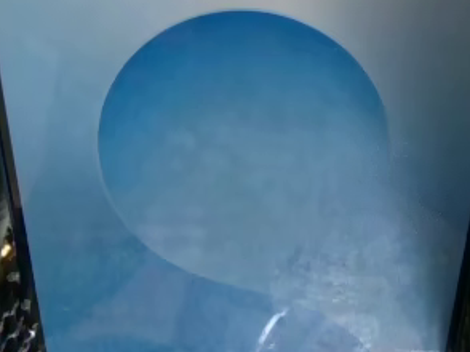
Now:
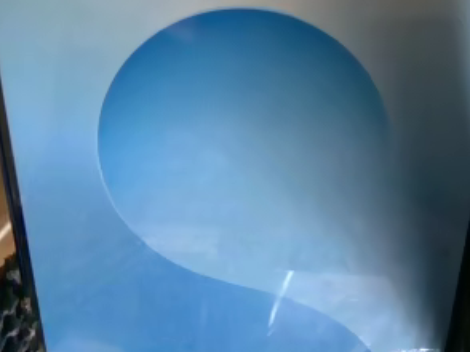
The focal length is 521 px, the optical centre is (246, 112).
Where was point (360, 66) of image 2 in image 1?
moved
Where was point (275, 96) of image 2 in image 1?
moved
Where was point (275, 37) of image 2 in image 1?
moved
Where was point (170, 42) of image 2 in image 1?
moved
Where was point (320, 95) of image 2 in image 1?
moved
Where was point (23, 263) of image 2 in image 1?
on the gripper
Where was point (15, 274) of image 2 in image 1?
on the gripper
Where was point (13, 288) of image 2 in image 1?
on the gripper
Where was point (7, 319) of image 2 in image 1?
on the gripper
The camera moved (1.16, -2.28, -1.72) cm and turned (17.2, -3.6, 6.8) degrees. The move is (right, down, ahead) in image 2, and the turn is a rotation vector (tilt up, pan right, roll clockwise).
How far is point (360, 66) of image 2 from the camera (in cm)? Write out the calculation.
Same point in image 1: it moved, so can't triangulate
Depth ≈ 7.5 cm
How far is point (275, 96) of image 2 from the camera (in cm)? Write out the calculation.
Same point in image 1: it moved, so can't triangulate
Depth ≈ 7.8 cm
